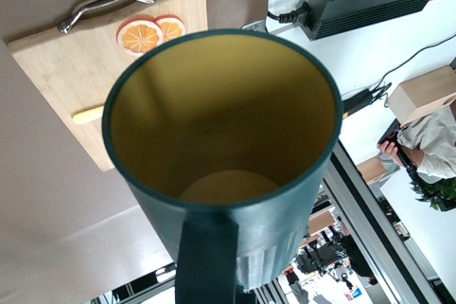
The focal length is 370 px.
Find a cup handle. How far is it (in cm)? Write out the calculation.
Location: (205, 275)
Endpoints: (176, 281), (235, 282)
Size in the image = √((235 − 176)² + (282 − 281)²) = 59 px
Actual size ≈ 1.8 cm
Distance = focal length × actual size / size in the image = 370 × 1.8 / 59 = 11.3 cm
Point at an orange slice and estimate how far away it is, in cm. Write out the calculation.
Location: (138, 35)
Endpoints: (120, 46), (157, 24)
Size in the image = √((157 − 120)² + (46 − 24)²) = 43 px
Actual size ≈ 5.4 cm
Distance = focal length × actual size / size in the image = 370 × 5.4 / 43 = 46.5 cm
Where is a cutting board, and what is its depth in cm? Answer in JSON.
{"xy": [76, 66], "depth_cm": 46.5}
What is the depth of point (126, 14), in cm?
43.6
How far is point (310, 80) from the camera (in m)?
0.14
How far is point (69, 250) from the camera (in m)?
1.01
